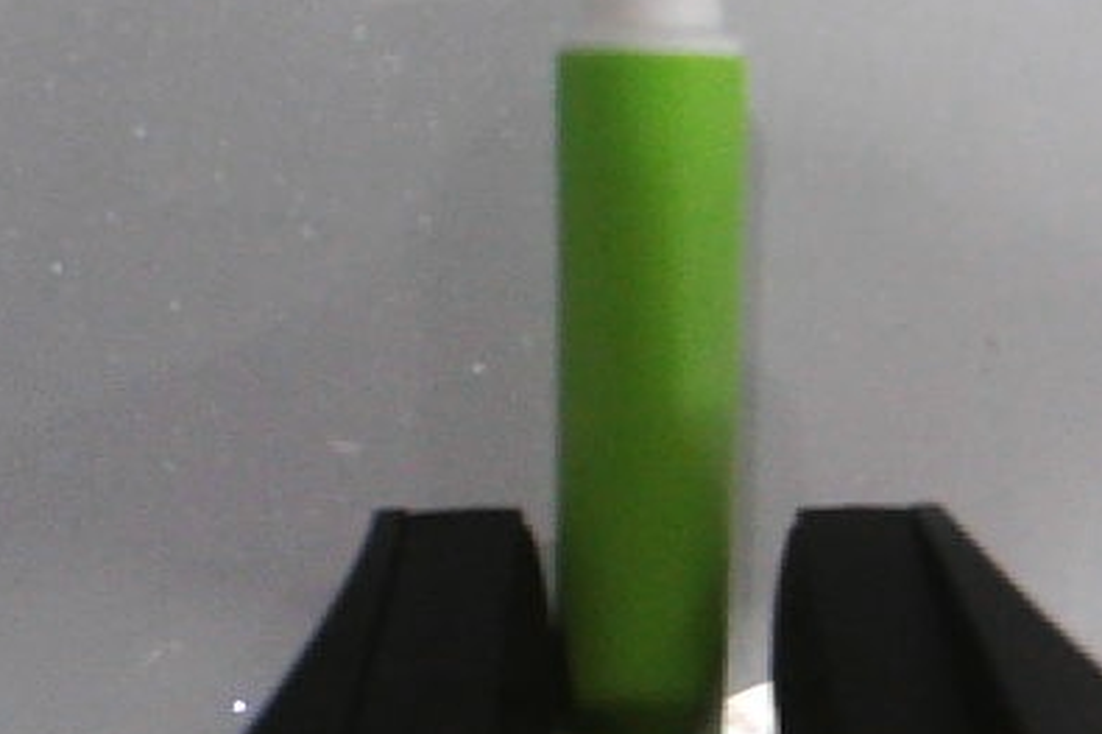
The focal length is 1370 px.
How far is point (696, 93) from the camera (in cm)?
9.9
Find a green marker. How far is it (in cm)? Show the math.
Location: (654, 364)
Edge pixels: (558, 466), (736, 468)
Span in the image = sqrt((736 - 558)^2 + (468 - 466)^2) = 178 px
Actual span ≈ 1.4 cm
Depth = focal length * actual span / span in the image = 1370 * 1.4 / 178 = 10.8 cm
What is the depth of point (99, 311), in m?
0.12
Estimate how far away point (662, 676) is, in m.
0.11
